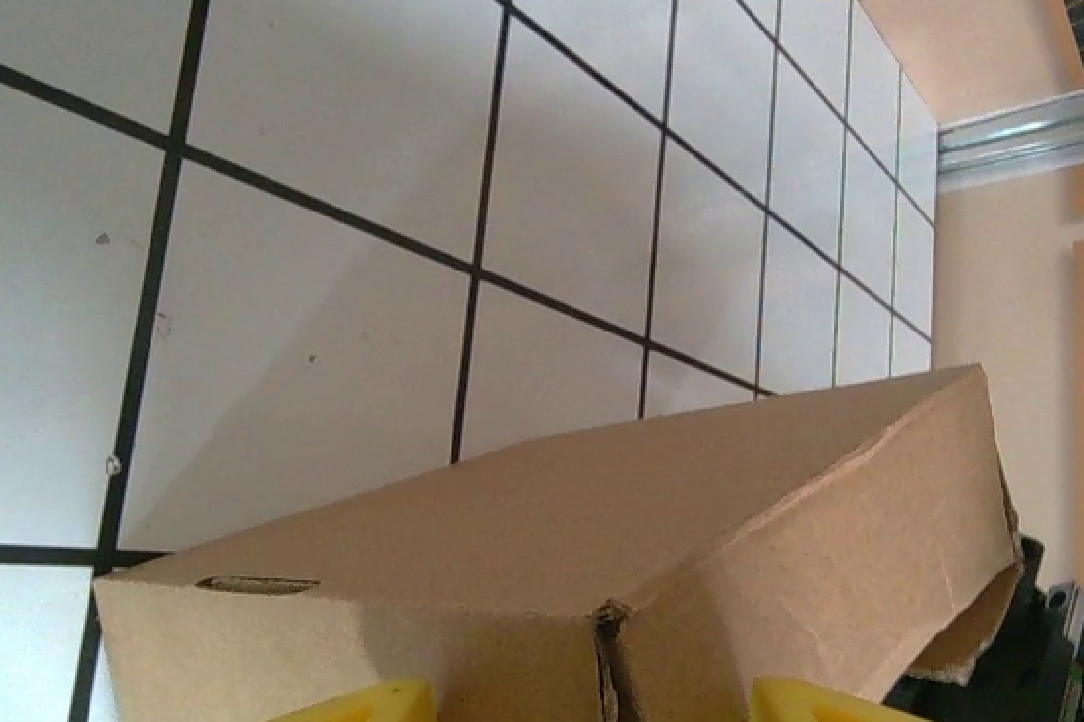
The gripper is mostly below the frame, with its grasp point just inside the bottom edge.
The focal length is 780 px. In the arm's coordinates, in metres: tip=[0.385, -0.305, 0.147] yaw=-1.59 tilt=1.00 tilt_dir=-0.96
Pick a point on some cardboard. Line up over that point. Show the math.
Cardboard: at (589, 589)
Going straight down, the gripper lands at: (586, 714)
Offset right in the image ≈ -0.005 m
Offset up in the image ≈ 0.016 m
Image right, in the arm's axes = (cos(yaw), sin(yaw)) = (cos(-1.59), sin(-1.59)) = (-0.019, -1.000)
Image up, in the arm's axes = (-sin(yaw), cos(yaw)) = (1.000, -0.019)
Move = offset right × image right + offset up × image up = -0.005 × (-0.019, -1.000) + 0.016 × (1.000, -0.019) = (0.016, 0.005) m
Goal = tip + move = (0.385, -0.305) + (0.016, 0.005) = (0.401, -0.300) m
Length of the move = √(0.016² + 0.005²) = 0.017 m
Already lined up (within 0.02 m)? 0.017 < 0.02, so yes
